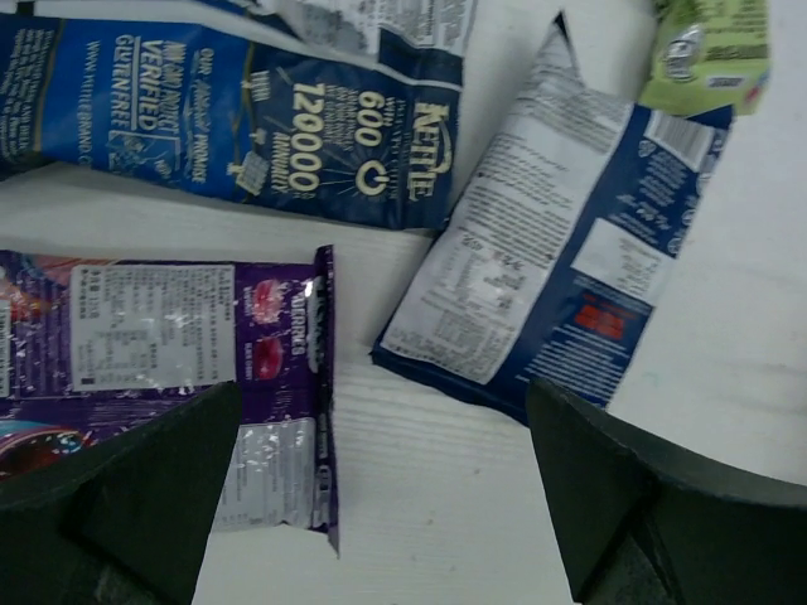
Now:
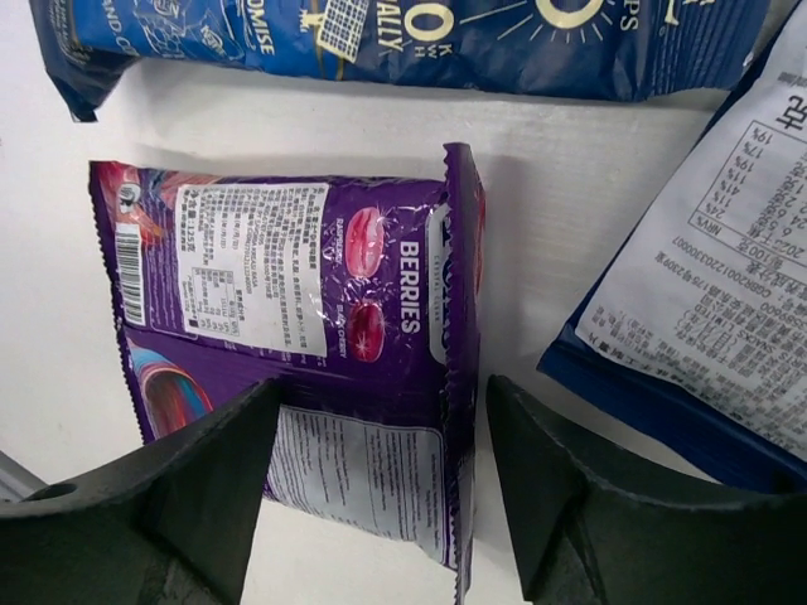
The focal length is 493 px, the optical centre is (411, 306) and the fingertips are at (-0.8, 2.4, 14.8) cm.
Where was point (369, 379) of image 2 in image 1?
[270, 391]
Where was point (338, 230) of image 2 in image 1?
[246, 294]
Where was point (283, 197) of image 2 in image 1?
[192, 274]
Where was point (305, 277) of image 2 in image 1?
[221, 327]
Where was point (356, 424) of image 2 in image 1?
[258, 427]
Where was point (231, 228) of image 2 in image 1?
[144, 297]
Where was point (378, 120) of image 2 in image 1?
[244, 227]
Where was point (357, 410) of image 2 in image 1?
[259, 416]
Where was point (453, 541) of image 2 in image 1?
[320, 502]
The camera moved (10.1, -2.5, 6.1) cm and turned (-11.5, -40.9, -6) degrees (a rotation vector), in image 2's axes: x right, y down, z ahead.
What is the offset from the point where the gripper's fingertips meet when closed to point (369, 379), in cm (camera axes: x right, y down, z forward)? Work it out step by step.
Match in image 1: (270, 391)
Lens distortion: small
Corrected for the turn = (270, 391) rotated by (11.5, 40.9, 6) degrees = (637, 293)
Disparity in x = 637 - 369 = 268 px
Pixels from centre = 637 - 411 = 226 px
Depth = (focal length · move right - pixels from centre · move ahead) / disparity = (493 · 10.1 - 226 · 6.1) / 268 = (4979.3 - 1378.6) / 268 = 3600.7 / 268 = 13.4 cm
Right of the camera = (x - centre x) · depth / focal length = (369 - 411) · 13.4 / 493 = -1.1 cm
Down from the camera = (y - centre y) · depth / focal length = (379 - 306) · 13.4 / 493 = 2.0 cm
Offset = (right, down, depth) - fingertips = (-1.1, 2.0, 13.4) - (-0.8, 2.4, 14.8) = (-0.3, -0.4, -1.4) cm
Is that point where the fingertips would close? maybe
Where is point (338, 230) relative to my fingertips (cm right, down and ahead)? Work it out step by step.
Match in image 1: (246, 294)
Lens distortion: small
Corrected for the turn = (246, 294) rotated by (11.5, 40.9, 6) degrees = (624, 189)
Disparity in x = 624 - 338 = 286 px
Pixels from centre = 624 - 411 = 213 px
Depth = (focal length · move right - pixels from centre · move ahead) / disparity = (493 · 10.1 - 213 · 6.1) / 286 = (4979.3 - 1299.3) / 286 = 3680 / 286 = 12.9 cm
Right of the camera = (x - centre x) · depth / focal length = (338 - 411) · 12.9 / 493 = -1.9 cm
Down from the camera = (y - centre y) · depth / focal length = (230 - 306) · 12.9 / 493 = -2.0 cm
Offset = (right, down, depth) - fingertips = (-1.9, -2.0, 12.9) - (-0.8, 2.4, 14.8) = (-1.1, -4.4, -1.9) cm
Is that point where the fingertips would close? no
